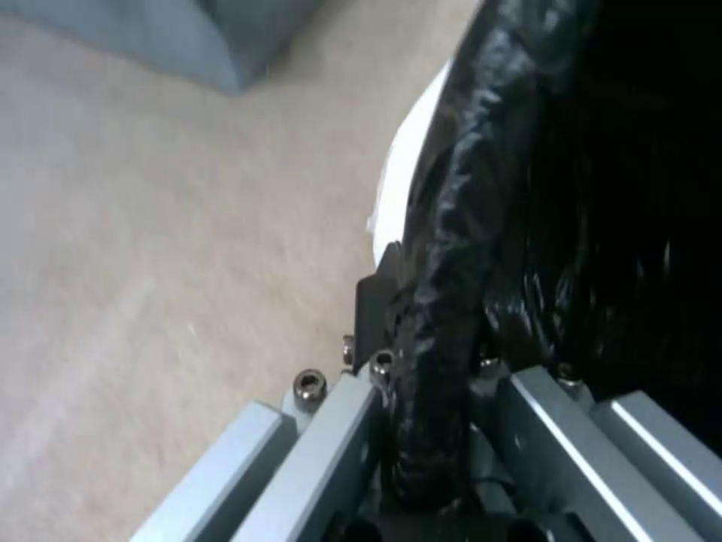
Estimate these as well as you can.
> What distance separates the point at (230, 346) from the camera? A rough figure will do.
502 millimetres
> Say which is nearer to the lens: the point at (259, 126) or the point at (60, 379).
the point at (60, 379)
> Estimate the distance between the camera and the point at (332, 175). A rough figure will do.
633 millimetres
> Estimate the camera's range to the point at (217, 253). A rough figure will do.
574 millimetres
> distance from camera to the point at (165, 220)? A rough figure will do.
610 millimetres
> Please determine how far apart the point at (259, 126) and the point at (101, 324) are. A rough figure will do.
367 millimetres
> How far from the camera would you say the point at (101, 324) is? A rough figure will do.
528 millimetres
